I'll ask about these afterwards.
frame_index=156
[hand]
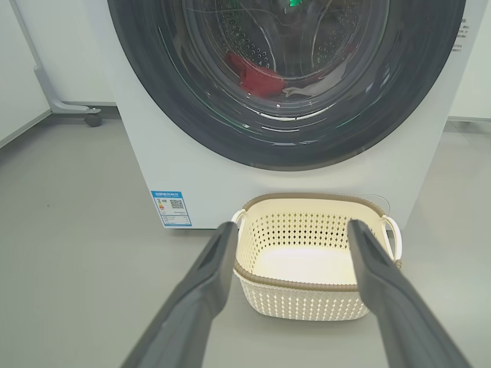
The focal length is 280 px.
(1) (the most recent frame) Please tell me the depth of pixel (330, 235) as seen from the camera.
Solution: 0.578m
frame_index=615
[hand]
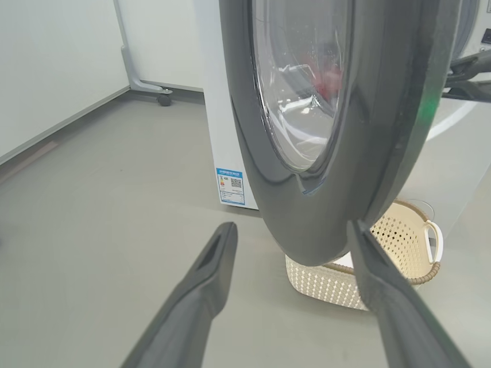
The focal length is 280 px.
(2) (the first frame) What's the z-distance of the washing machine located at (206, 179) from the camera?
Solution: 0.576m
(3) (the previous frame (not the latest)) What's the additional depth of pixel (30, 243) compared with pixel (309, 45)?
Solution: 0.199m
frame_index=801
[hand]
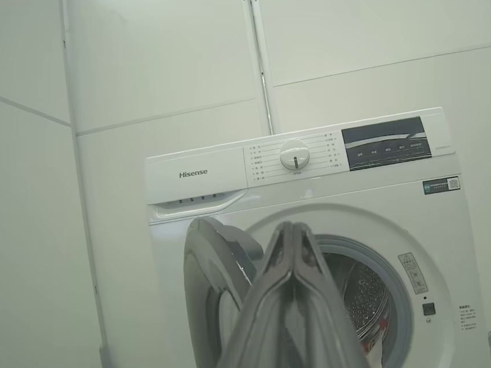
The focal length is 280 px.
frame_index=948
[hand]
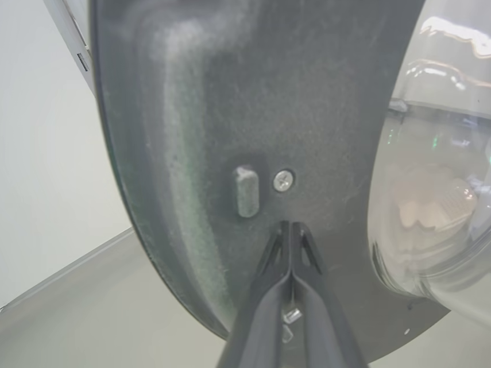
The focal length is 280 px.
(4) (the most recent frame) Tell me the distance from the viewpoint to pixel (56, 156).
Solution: 0.743m
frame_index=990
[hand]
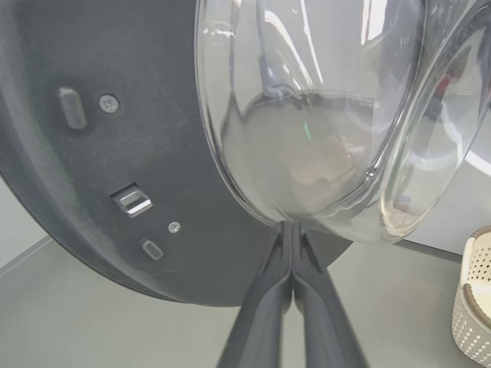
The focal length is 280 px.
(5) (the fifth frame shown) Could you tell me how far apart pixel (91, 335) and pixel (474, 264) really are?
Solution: 0.714m
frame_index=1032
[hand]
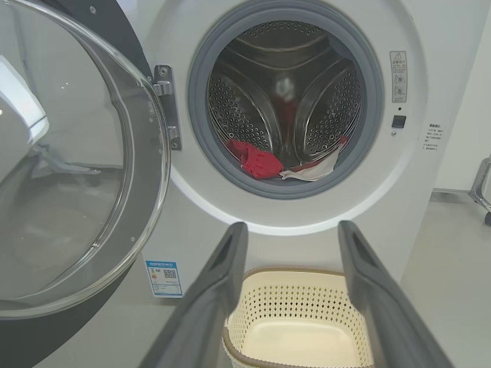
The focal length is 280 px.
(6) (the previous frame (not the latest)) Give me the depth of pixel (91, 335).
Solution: 0.539m
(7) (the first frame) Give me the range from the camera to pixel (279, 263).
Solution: 0.573m
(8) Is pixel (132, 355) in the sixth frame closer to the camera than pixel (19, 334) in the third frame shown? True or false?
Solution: true
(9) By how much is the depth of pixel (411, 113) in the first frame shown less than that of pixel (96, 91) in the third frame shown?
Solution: 0.917m
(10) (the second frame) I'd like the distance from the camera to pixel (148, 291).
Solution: 0.538m
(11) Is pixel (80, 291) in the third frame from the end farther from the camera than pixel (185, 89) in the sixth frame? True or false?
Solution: true
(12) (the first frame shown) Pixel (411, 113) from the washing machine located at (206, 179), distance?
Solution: 0.391m
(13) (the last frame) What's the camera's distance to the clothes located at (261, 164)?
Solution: 0.551m
